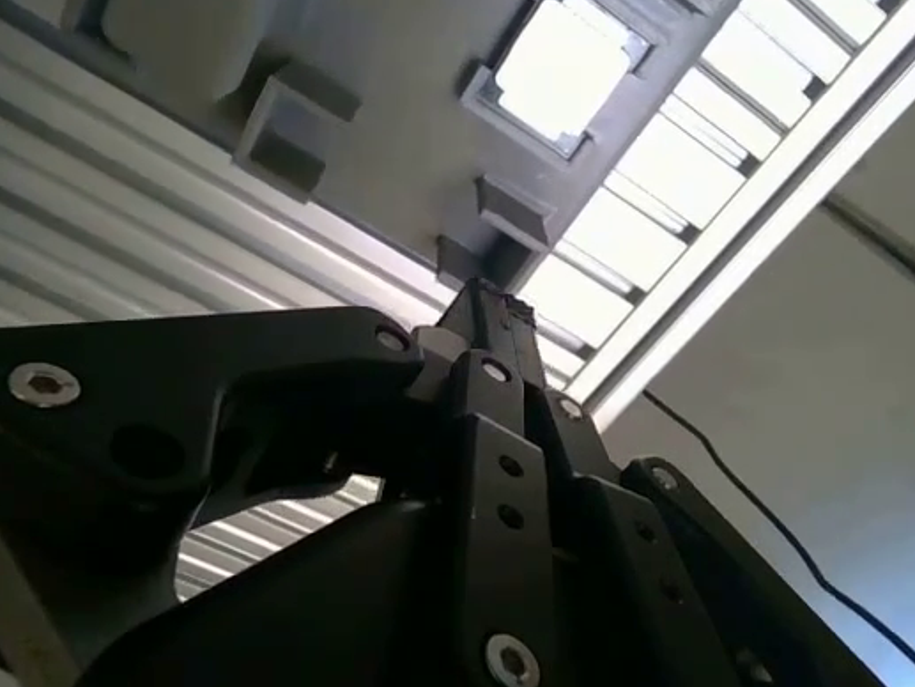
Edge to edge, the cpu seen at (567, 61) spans 1.7 in.
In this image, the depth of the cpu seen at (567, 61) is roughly 10.7 in.
